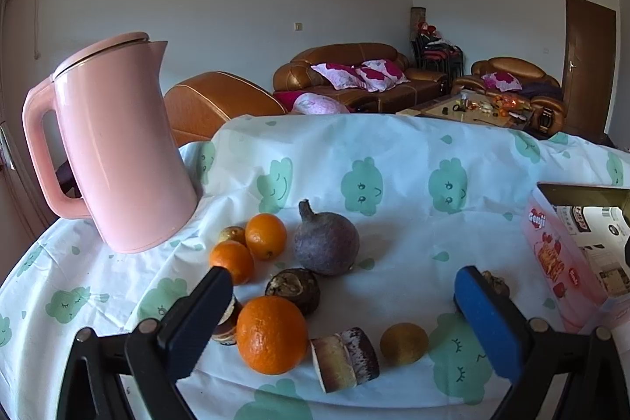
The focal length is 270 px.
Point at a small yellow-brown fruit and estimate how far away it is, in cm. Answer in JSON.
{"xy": [403, 343], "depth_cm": 12.9}
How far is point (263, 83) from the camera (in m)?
2.392
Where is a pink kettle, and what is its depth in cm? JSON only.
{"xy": [118, 150], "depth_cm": 18.4}
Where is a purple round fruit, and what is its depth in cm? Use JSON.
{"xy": [325, 243], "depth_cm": 17.9}
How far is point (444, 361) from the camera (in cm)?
13.3
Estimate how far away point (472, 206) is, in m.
0.259
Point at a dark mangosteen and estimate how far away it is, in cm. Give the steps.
Pixel: (292, 290)
Opposite edges: (273, 276), (320, 300)
Size in pixels = sqrt((320 - 273)^2 + (300 - 276)^2) = 53 px
True size: about 3.5 cm
Depth = focal length * true size / size in pixels = 270 * 3.5 / 53 = 17.8 cm
